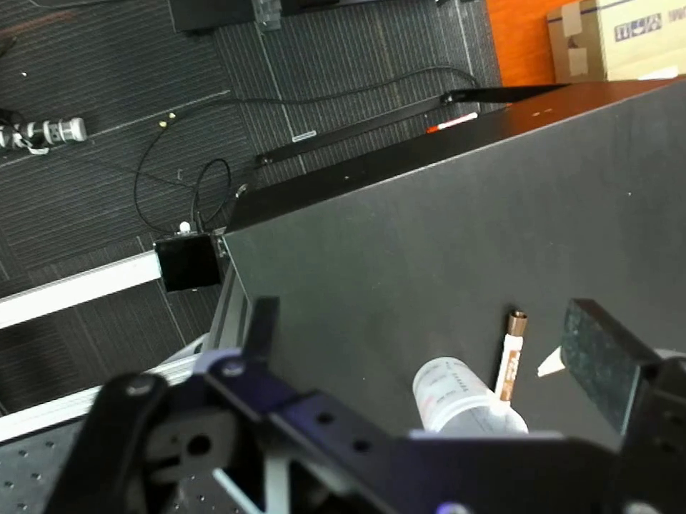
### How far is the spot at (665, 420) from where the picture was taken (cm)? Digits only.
9.4

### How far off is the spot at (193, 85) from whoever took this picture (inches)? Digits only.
44.8

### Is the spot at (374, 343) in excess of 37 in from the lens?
no

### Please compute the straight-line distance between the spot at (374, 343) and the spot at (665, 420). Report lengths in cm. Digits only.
48.1

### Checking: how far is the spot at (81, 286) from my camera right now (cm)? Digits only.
102.6

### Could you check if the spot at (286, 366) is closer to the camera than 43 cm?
no

